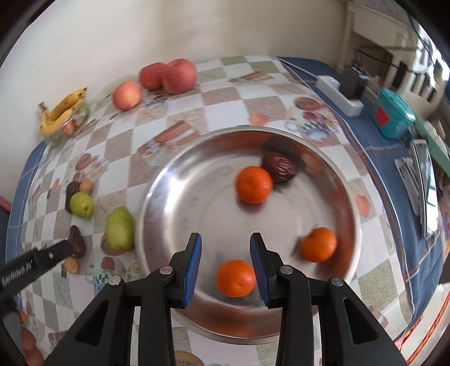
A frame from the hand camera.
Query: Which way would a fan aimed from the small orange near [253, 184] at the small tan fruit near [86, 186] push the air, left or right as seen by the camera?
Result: left
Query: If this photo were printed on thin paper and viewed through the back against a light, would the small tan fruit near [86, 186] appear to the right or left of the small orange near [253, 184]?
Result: right
